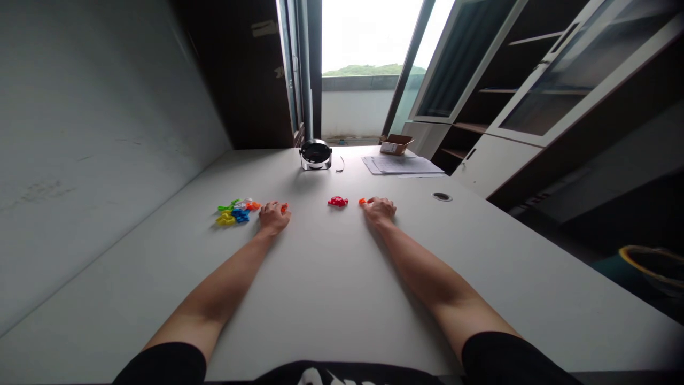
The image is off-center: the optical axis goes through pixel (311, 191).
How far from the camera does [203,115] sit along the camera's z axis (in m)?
0.886

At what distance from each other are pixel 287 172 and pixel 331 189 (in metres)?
0.277

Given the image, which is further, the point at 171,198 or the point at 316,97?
the point at 316,97

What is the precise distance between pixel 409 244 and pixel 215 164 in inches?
40.23

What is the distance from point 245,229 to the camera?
52.3 centimetres

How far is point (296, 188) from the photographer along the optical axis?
714 millimetres

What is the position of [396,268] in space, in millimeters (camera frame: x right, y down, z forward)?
(190, 230, 374)

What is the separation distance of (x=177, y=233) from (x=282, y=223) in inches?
13.96

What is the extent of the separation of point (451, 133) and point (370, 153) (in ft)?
10.127

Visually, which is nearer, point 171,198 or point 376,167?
point 171,198

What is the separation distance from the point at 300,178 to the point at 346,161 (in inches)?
12.00

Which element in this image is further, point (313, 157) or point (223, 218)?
point (313, 157)

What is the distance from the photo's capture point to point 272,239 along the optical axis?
44.0cm

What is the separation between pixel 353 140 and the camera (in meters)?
3.061

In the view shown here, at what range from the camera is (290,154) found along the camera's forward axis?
1.040 metres

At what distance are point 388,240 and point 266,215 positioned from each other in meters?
0.348

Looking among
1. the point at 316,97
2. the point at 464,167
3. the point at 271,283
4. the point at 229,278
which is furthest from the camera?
the point at 316,97

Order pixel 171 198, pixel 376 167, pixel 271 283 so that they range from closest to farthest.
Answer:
pixel 271 283 < pixel 171 198 < pixel 376 167

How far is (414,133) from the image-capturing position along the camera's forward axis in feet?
6.023

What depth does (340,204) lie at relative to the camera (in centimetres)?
59.4

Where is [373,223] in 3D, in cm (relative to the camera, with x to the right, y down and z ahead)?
(17.8, 12.4, 48.3)

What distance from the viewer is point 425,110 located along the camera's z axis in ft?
5.691

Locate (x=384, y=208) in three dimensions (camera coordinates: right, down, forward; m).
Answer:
(0.217, 0.067, 0.499)
